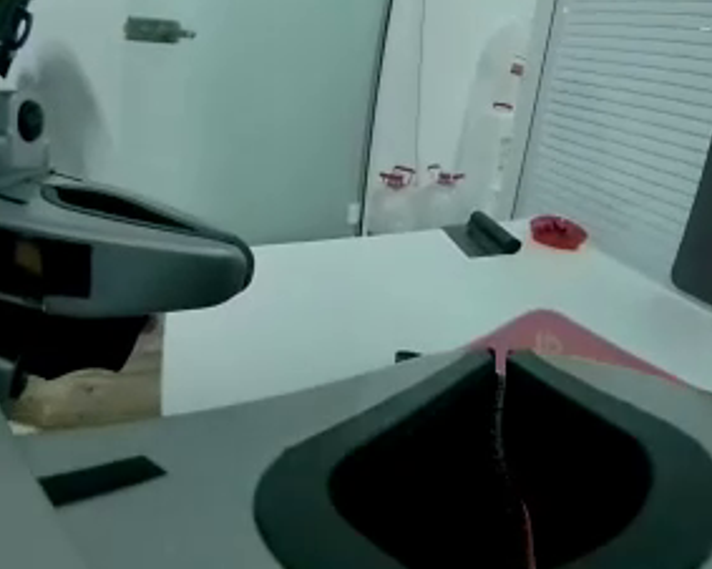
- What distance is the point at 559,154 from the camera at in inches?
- 23.3 inches
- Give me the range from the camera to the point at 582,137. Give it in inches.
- 20.9 inches
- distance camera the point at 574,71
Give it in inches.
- 20.2 inches
